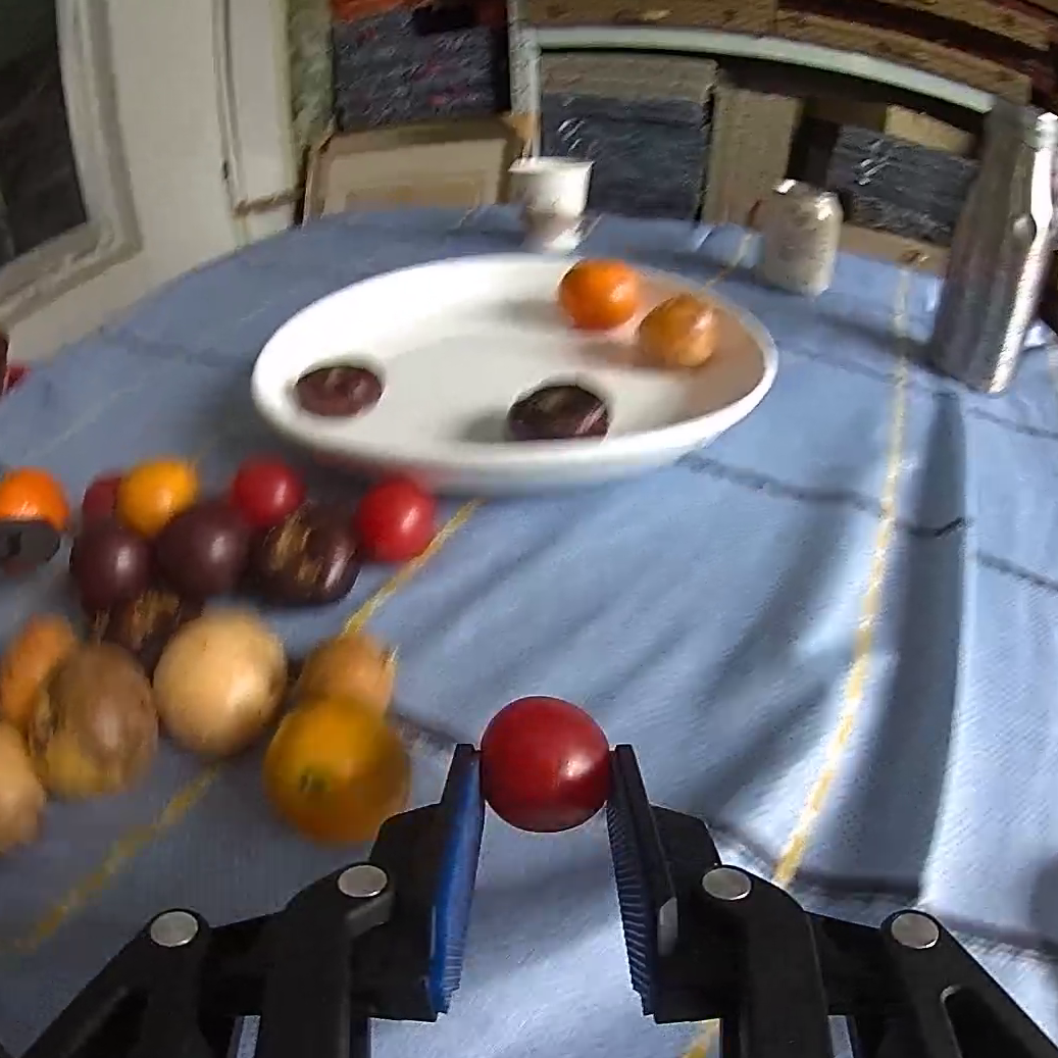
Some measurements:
Please work out how wide the small red tomato near (x=546, y=763) is. Use a full sentence. For the small red tomato near (x=546, y=763), the width is 24 mm.
How far from the camera would you say the small red tomato near (x=546, y=763) is? Use a full sentence. The small red tomato near (x=546, y=763) is at a depth of 109 mm.
